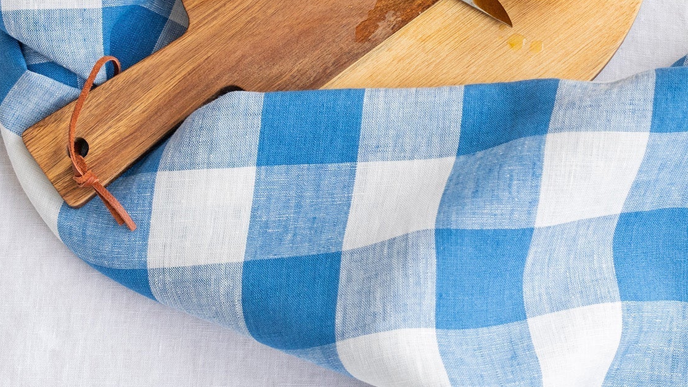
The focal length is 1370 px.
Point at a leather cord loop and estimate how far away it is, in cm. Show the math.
Position in the image: (81, 161)
Edge pixels: (94, 62), (119, 224)
Apparent span = √((119 - 94)² + (224 - 62)²) = 164 px
Real span ≈ 8.6 cm
Distance from the camera = focal length × real span / apparent span = 1370 × 8.6 / 164 = 71.8 cm
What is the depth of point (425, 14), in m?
0.731
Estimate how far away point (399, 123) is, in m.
0.711
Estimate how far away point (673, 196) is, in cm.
72.5
